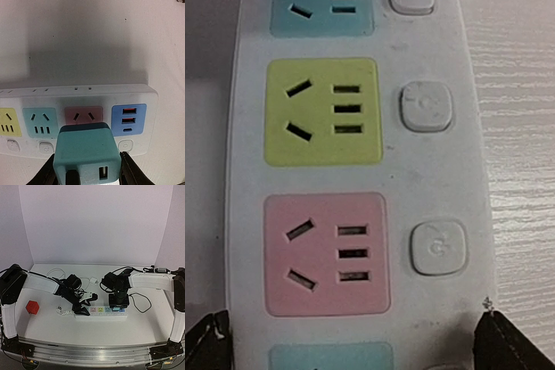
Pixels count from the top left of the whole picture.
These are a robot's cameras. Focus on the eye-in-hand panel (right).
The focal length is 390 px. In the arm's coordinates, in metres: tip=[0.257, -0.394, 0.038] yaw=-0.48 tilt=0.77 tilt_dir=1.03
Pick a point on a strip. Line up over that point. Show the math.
Strip: pixel (462, 180)
Spot straight below the gripper: (352, 338)
Gap right in the image ≈ 0.032 m
Gap up in the image ≈ 0.043 m
Image right, in the arm's axes = (cos(yaw), sin(yaw)) = (cos(-0.48), sin(-0.48)) = (0.887, -0.462)
Image up, in the arm's axes = (-sin(yaw), cos(yaw)) = (0.462, 0.887)
Move = gap right * image right + gap up * image up = 0.032 * (0.887, -0.462) + 0.043 * (0.462, 0.887) = (0.048, 0.023) m
Target = tip + move = (0.257, -0.394) + (0.048, 0.023) = (0.305, -0.371) m
Distance to move = sqrt(0.048^2 + 0.023^2) = 0.053 m
Lined up before the move (within 0.02 m)? 0.053 >= 0.02, so no
